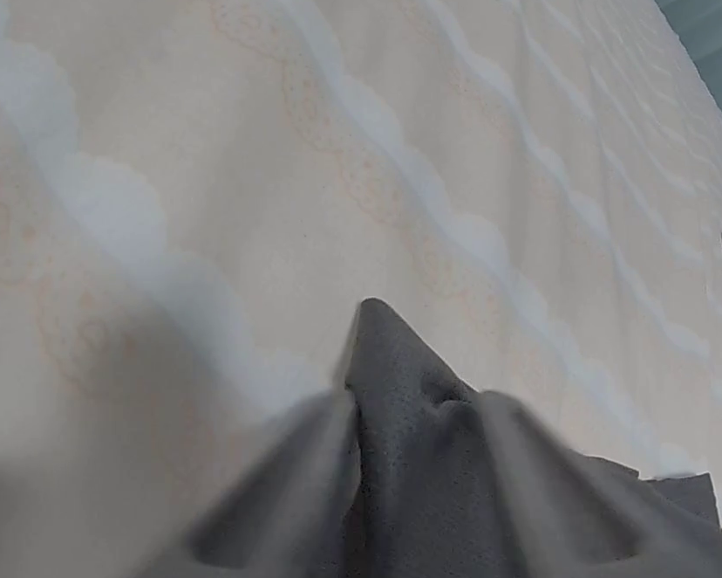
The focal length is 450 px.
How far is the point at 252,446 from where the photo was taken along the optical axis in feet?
0.30

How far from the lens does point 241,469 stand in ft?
0.29

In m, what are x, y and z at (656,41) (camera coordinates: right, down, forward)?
(0.431, -0.341, 0.502)

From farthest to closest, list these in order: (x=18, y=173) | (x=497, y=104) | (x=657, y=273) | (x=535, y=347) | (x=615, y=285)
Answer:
1. (x=657, y=273)
2. (x=615, y=285)
3. (x=497, y=104)
4. (x=535, y=347)
5. (x=18, y=173)

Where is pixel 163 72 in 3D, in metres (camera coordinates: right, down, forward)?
(-0.047, -0.047, 0.091)

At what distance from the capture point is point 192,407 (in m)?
0.09

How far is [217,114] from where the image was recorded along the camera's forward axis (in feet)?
0.32

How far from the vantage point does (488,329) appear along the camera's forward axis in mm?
138

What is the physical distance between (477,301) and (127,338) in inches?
3.80

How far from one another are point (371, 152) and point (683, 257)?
264mm

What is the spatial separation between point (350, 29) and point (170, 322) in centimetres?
10.4

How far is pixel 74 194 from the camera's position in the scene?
78mm

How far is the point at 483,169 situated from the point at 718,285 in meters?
0.30

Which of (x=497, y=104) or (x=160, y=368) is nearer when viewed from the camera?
(x=160, y=368)

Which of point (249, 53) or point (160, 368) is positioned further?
point (249, 53)

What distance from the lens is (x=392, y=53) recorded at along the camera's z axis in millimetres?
139

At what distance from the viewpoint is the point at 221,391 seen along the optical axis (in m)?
0.09

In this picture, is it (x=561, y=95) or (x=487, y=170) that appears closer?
(x=487, y=170)

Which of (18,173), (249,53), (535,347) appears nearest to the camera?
(18,173)

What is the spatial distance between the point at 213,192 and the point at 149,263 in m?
0.02

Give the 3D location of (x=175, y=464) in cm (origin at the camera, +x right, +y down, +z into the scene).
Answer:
(-3.4, 3.3, 8.2)

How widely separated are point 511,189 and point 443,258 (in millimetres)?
51

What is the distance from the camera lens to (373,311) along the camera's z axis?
0.367 ft
